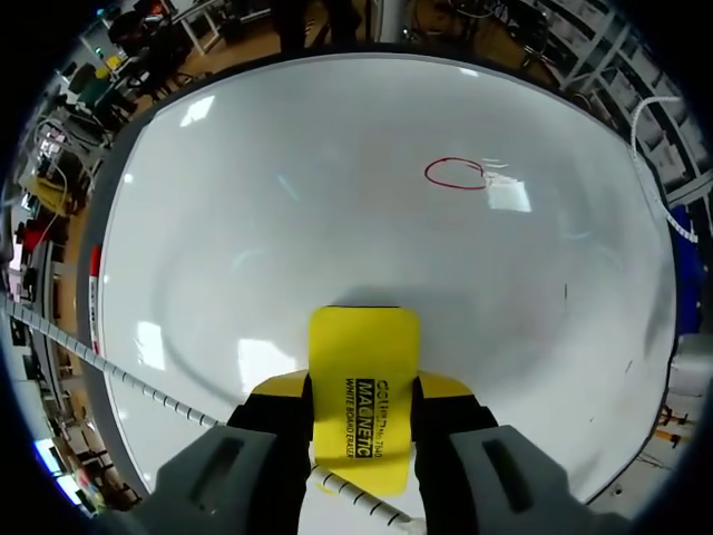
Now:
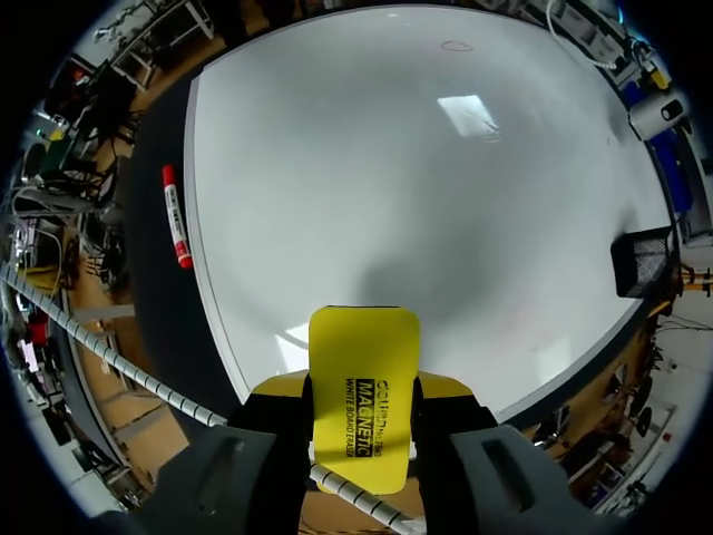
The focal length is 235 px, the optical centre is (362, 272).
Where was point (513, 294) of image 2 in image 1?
out of view
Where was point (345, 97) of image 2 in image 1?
[200, 282]
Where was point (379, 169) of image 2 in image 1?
[208, 411]
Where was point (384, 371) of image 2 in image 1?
moved
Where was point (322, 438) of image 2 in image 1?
moved
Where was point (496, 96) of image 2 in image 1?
[460, 337]
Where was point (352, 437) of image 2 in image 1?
moved
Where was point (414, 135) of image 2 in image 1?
hidden
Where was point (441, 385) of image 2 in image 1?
on the gripper
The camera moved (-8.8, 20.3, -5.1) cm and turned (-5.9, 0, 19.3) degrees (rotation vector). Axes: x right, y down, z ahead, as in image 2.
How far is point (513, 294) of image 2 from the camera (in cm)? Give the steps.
Match in image 1: out of view, so can't triangulate
Estimated depth ~ 17.3 cm
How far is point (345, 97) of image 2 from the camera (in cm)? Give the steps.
Match in image 1: (200, 282)
Lens distortion: too large to triangulate
Estimated depth ~ 18.5 cm
